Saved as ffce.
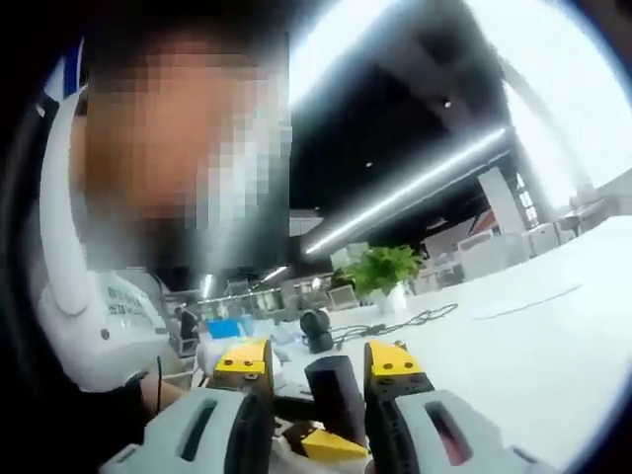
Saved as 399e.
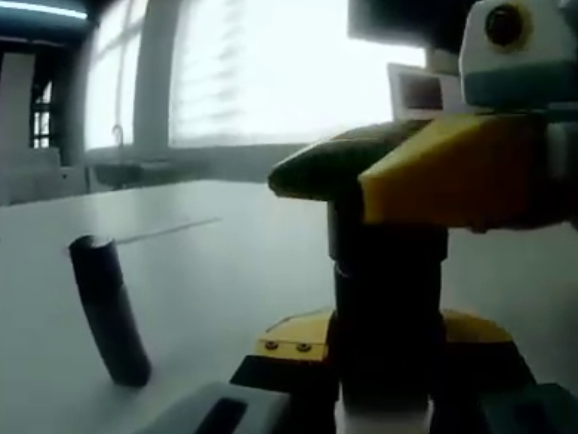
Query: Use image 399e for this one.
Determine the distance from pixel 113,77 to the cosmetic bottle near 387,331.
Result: 363 centimeters
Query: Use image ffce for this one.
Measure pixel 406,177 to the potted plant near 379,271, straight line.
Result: 343 centimeters
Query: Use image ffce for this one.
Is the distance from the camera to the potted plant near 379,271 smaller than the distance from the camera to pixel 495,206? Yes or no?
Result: Yes
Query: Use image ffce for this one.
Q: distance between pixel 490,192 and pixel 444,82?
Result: 300 centimeters
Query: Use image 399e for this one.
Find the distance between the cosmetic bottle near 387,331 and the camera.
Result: 9 centimeters
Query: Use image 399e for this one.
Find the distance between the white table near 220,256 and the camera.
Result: 39 centimeters
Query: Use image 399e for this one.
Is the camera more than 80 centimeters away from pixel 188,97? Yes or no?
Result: Yes
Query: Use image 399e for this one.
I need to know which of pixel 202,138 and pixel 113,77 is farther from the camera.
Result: Pixel 113,77
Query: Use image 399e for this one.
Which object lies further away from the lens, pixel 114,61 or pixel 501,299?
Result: Pixel 114,61
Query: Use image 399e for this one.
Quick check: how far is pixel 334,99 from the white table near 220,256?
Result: 117 centimeters
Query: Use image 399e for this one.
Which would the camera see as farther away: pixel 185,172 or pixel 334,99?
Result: Pixel 185,172
